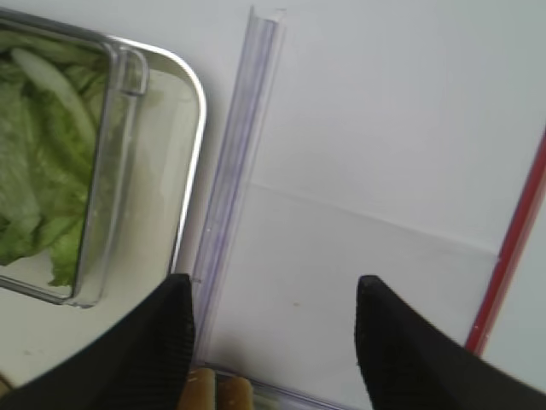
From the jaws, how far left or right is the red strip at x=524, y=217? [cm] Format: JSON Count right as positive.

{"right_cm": 14.3}

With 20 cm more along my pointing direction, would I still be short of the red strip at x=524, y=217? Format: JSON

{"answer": false}

